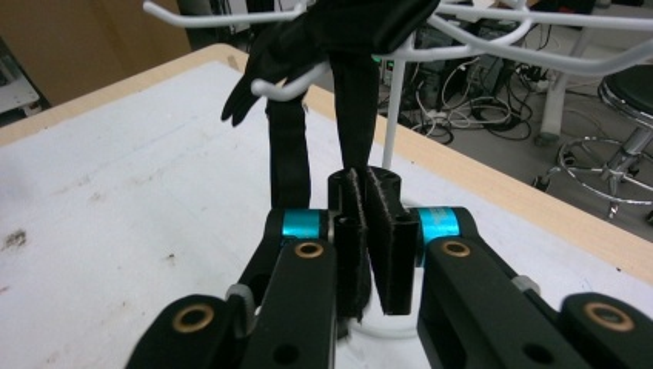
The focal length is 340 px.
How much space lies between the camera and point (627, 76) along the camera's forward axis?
3.096ft

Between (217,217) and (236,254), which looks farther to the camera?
(217,217)

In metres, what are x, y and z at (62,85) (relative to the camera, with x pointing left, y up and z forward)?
(1.249, 0.469, 1.573)

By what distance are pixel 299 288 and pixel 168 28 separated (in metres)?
2.075

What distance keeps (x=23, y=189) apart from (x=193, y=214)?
20.1 cm

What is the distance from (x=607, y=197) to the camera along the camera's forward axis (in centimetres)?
111.8

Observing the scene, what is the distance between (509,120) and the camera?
1.517 m

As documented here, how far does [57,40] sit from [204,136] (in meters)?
1.593

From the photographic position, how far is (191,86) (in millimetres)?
506

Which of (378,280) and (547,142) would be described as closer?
(378,280)

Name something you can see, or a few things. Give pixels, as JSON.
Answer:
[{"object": "strap", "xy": [356, 116]}]

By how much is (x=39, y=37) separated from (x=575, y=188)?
2247 mm

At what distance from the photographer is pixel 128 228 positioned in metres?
0.320

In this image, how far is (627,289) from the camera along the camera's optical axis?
0.873 feet

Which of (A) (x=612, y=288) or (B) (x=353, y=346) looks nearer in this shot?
(B) (x=353, y=346)

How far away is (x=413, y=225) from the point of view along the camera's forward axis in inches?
3.19

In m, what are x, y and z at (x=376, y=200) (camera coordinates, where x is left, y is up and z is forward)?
(-0.014, -0.005, 0.095)

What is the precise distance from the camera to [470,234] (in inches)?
3.23
